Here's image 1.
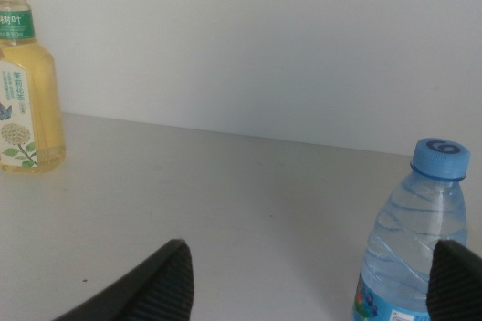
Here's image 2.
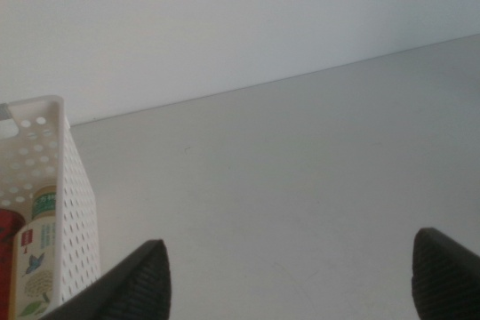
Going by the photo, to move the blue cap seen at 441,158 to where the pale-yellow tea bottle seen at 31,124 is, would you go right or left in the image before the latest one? left
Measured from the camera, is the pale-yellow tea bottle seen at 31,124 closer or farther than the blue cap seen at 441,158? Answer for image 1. farther
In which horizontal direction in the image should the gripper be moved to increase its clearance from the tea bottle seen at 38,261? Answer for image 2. right
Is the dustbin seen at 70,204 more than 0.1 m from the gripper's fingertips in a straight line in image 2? Yes.
